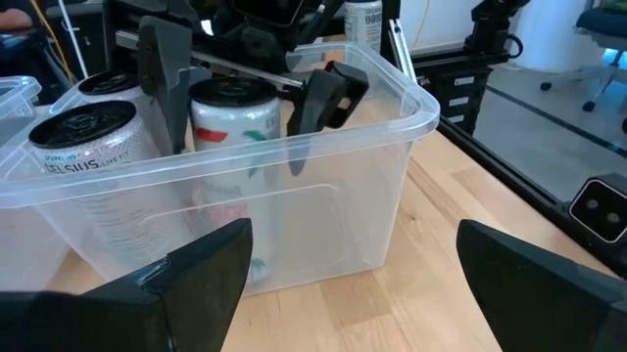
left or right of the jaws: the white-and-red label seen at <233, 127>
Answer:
Left
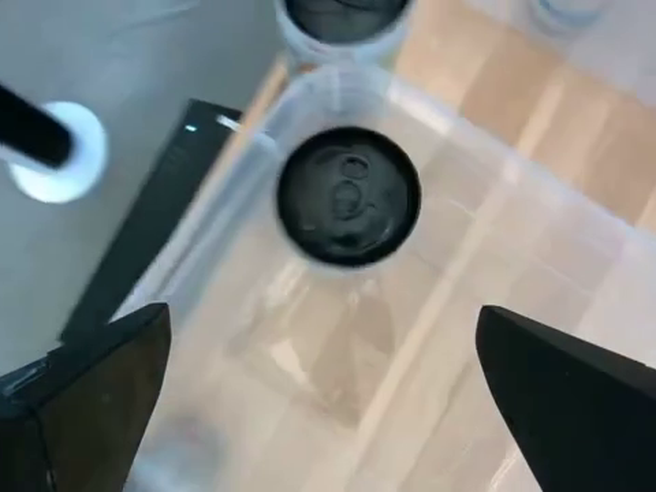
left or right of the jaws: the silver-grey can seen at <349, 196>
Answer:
Right
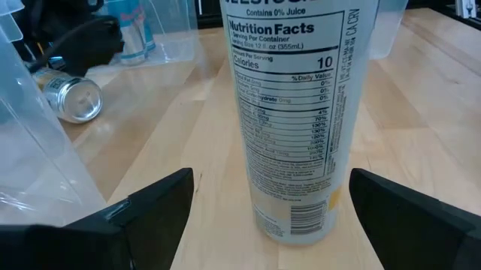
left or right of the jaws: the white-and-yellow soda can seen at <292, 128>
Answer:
Right
